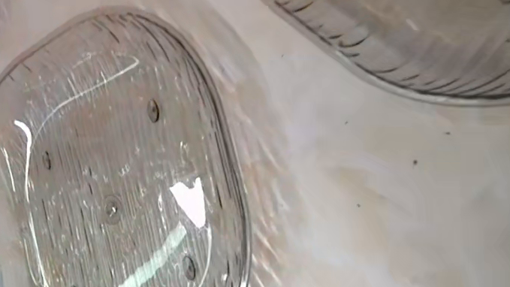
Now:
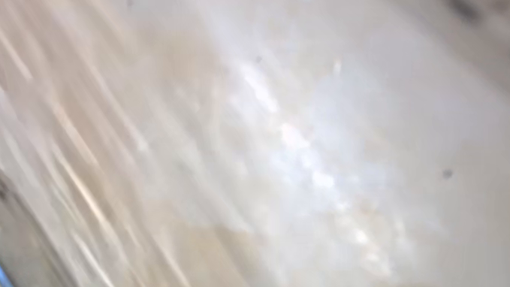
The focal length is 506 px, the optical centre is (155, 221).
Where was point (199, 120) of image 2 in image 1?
[251, 115]
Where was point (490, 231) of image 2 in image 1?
[360, 141]
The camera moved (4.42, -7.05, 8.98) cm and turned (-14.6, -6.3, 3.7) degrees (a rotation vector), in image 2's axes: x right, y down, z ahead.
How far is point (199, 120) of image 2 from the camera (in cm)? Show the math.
Match in image 1: (251, 115)
Lens distortion: small, but non-square pixels can throw off triangulation
Depth by eye ≈ 7.7 cm
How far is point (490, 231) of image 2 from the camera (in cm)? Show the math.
Match in image 1: (360, 141)
Lens distortion: small, but non-square pixels can throw off triangulation
Depth by eye ≈ 5.7 cm
